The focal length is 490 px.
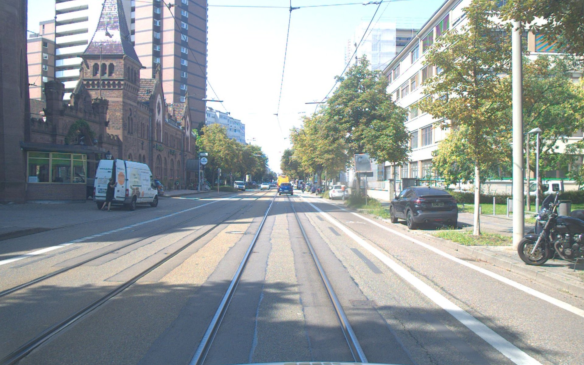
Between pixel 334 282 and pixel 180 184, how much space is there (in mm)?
63905

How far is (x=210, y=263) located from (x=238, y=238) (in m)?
4.45

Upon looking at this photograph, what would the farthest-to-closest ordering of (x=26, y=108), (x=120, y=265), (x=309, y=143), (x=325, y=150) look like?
(x=309, y=143) → (x=325, y=150) → (x=26, y=108) → (x=120, y=265)

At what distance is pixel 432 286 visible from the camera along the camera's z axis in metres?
7.81

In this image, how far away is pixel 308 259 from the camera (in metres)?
10.3

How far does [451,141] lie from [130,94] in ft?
95.6

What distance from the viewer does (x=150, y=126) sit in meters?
53.4

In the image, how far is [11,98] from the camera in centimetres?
2602

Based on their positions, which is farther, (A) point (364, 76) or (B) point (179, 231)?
(A) point (364, 76)

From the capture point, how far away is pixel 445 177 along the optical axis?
113 ft

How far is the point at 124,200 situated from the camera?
26109 mm

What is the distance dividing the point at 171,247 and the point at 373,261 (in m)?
4.95

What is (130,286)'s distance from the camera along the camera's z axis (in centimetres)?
737

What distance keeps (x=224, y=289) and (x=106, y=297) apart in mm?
1620

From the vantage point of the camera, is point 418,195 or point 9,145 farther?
point 9,145

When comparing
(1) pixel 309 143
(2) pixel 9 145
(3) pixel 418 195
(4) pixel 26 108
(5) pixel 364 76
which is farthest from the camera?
(1) pixel 309 143

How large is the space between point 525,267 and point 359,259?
10.5 ft

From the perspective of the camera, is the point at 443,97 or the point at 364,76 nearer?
the point at 443,97

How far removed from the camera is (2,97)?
25.7 metres

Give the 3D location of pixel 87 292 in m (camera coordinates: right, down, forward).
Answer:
(-2.84, 1.46, 6.89)

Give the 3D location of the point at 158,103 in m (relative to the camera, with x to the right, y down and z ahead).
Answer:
(-15.08, -8.52, 55.79)

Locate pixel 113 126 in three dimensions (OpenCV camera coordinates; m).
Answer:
(-16.11, -4.79, 44.48)

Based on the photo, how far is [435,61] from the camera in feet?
46.4
